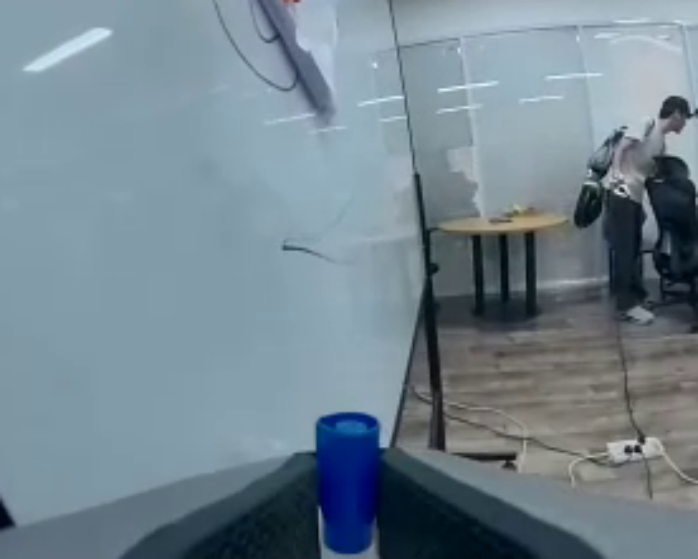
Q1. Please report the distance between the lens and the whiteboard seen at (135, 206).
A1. 9.7 centimeters

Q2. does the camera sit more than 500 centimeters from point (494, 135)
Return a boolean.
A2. False

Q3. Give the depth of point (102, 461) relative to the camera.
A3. 7.9 centimeters

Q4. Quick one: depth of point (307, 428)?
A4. 20.6 centimeters

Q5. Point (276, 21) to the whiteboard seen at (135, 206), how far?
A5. 15.7 centimeters

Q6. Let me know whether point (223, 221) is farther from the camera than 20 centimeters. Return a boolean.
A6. False

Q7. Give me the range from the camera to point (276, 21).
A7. 18.9 centimeters

